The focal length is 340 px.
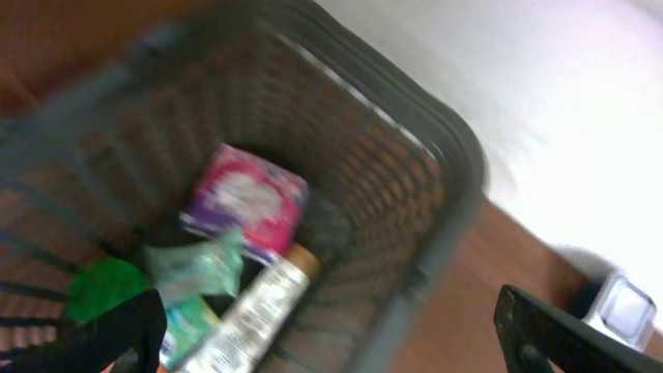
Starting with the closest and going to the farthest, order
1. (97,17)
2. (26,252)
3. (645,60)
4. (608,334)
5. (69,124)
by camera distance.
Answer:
(69,124), (26,252), (645,60), (97,17), (608,334)

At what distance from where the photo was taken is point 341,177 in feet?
1.577

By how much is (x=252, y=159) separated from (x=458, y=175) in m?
0.273

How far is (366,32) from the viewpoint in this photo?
565 mm

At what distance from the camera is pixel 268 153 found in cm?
52.0

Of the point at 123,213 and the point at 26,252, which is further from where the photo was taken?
the point at 123,213

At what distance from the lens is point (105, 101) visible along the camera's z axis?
27.7 centimetres

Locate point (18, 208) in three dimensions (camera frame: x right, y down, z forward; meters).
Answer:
(-0.251, 0.017, 0.266)

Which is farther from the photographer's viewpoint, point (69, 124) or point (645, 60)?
point (645, 60)

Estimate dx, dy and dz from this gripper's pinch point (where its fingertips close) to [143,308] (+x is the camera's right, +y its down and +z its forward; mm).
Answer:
(-47, -3, -10)

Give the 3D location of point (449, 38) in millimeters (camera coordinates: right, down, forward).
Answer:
(171, -218, 490)

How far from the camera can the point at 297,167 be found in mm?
525

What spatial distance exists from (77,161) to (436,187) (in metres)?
0.333

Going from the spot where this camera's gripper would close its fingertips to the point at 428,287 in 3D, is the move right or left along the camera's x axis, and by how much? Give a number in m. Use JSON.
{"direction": "right", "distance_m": 0.079}

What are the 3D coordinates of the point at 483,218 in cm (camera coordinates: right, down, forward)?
(28.7, 5.9, 63.7)

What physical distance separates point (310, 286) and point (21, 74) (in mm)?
468

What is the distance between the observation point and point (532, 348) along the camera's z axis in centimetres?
7.8

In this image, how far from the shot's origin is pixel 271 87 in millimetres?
416

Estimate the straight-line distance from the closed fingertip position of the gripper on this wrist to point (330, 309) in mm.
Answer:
349

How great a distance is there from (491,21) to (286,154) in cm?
33.7

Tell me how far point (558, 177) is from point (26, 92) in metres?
0.776

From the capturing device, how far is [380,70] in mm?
325

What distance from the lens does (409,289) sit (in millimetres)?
270

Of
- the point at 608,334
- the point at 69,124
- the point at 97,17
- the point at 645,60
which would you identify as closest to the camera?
the point at 69,124

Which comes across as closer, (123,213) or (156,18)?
(123,213)

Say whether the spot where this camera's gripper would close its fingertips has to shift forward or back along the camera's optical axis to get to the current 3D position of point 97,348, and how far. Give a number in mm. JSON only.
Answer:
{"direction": "back", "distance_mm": 26}

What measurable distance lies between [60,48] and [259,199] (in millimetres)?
350
